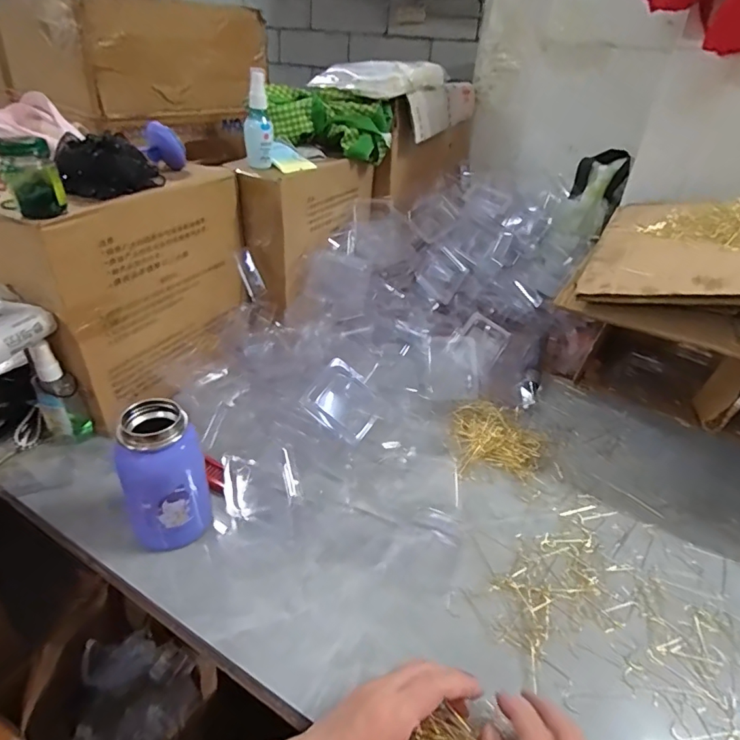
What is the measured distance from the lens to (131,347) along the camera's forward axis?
0.597m

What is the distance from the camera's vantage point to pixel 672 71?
781 mm

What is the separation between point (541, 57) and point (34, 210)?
95.9 centimetres

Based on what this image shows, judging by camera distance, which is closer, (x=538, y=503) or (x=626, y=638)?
(x=626, y=638)

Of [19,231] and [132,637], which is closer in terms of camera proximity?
[19,231]

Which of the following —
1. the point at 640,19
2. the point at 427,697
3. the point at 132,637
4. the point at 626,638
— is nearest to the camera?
the point at 427,697

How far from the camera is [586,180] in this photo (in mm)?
938

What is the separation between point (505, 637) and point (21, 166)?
0.623m

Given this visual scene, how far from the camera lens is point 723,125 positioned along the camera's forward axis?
2.587ft

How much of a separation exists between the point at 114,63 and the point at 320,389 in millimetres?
561

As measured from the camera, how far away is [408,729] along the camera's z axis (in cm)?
31.4

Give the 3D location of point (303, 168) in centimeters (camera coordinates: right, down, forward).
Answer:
(-9.7, -29.2, 69.8)

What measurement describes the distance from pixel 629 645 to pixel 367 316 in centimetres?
51.7

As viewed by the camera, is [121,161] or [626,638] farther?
[121,161]

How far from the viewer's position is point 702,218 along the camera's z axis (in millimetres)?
671

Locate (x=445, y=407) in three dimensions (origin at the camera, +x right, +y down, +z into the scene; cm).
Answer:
(10.5, 5.2, 66.8)

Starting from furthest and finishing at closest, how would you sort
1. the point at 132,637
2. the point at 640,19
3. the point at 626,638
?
the point at 640,19
the point at 132,637
the point at 626,638

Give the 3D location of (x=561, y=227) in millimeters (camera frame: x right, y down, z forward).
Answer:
(370, -274, 927)

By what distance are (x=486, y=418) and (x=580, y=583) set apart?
224 millimetres

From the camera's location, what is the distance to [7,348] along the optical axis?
1.608 ft

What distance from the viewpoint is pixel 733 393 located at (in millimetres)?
671

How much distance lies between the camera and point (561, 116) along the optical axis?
3.271 ft

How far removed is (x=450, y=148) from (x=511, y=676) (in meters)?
0.956
